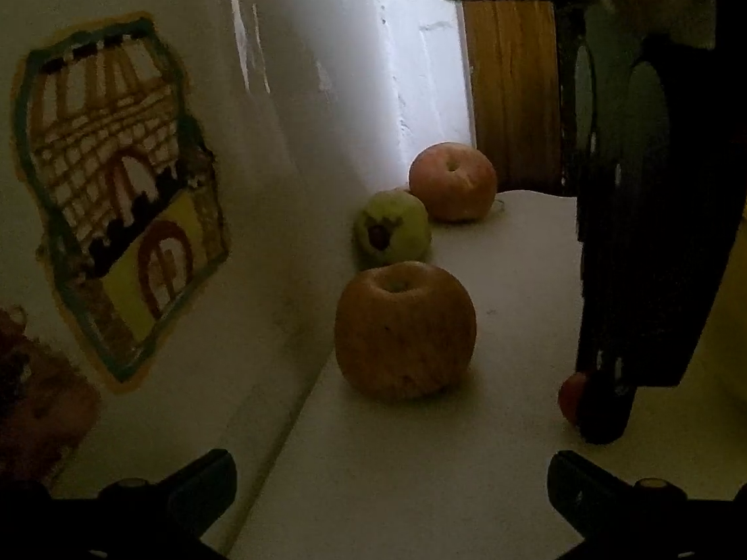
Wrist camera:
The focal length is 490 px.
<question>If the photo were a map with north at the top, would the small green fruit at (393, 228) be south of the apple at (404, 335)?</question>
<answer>No</answer>
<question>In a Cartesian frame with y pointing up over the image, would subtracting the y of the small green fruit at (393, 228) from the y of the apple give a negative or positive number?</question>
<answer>Negative</answer>
